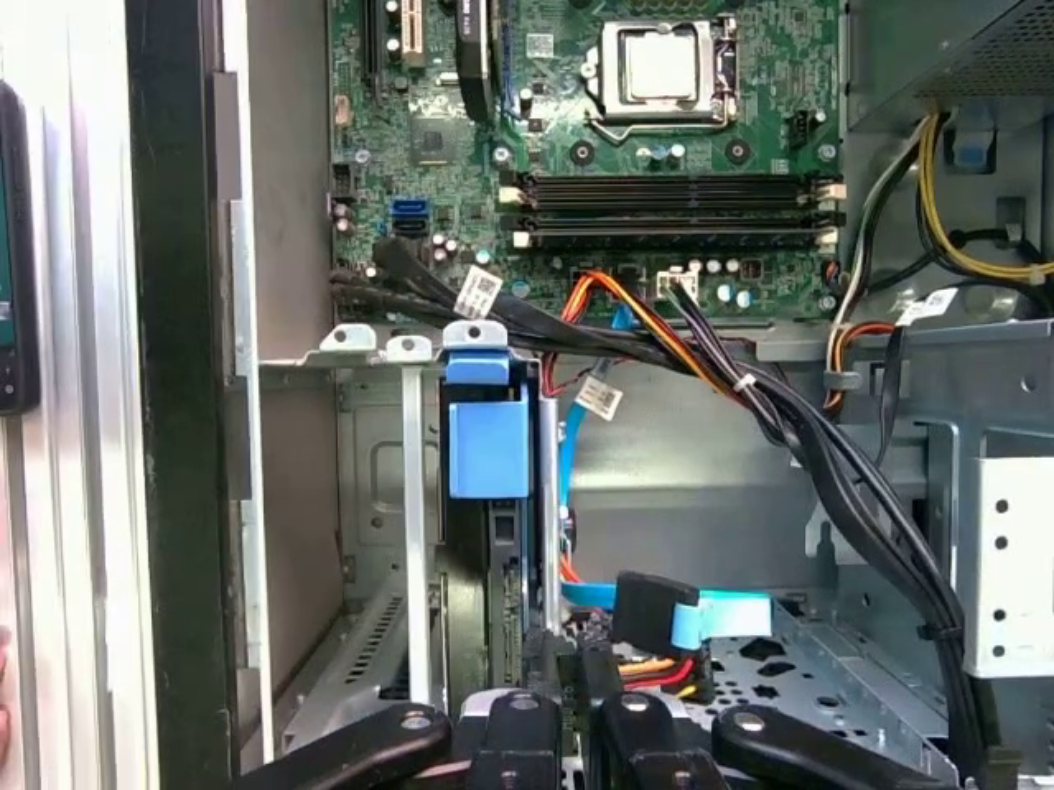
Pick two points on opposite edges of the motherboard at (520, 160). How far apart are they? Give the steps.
Actual size ~ 24.4 cm
Endpoints: (331, 160), (839, 160)
Apparent size = 839 - 331 = 508 px
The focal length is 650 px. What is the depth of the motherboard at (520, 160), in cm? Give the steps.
Distance from the camera = focal length * actual size / apparent size = 650 * 24.4 / 508 = 31.2 cm
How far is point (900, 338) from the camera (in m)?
0.254
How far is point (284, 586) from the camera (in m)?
0.241
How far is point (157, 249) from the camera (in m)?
0.157
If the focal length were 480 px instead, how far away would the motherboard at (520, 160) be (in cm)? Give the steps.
Distance from the camera = focal length * actual size / apparent size = 480 * 24.4 / 508 = 23.1 cm
